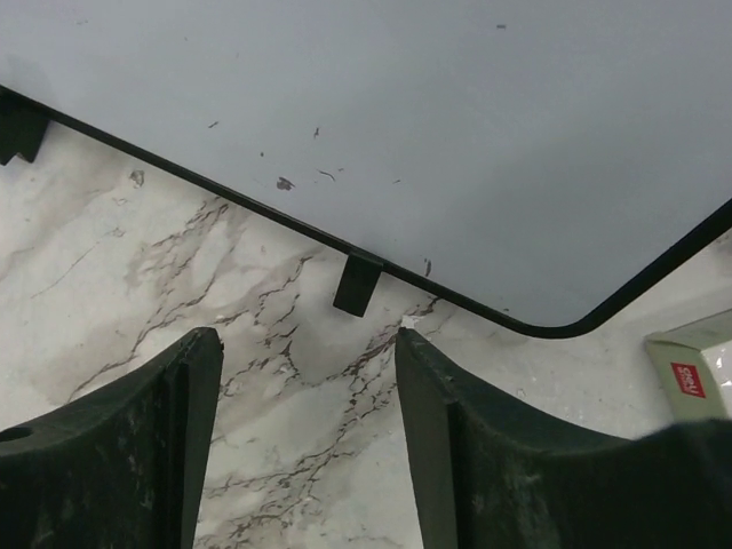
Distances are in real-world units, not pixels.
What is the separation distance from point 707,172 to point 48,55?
199 millimetres

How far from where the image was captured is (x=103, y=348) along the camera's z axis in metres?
0.203

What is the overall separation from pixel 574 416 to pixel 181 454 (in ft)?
0.552

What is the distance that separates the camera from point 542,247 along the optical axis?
0.153 meters

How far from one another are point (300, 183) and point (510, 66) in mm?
77

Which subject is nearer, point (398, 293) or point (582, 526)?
point (582, 526)

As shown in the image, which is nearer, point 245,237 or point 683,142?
point 683,142

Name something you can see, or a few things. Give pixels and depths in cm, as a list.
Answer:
- small white box [729,360]: 18.4 cm

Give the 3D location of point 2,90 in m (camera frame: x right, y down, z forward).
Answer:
(-0.142, -0.072, 0.182)

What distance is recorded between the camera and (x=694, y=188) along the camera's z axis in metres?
0.125

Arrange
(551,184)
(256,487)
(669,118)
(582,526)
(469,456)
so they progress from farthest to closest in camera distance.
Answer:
(256,487) > (551,184) > (669,118) > (469,456) > (582,526)

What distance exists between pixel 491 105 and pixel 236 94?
0.246 ft

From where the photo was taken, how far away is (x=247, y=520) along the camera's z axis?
203 millimetres

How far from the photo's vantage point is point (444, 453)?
3.44 inches

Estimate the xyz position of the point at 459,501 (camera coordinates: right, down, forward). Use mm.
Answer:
(15, 36, 79)

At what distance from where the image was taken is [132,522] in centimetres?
7.8

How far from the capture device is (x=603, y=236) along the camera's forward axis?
14.3cm

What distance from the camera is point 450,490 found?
84 mm
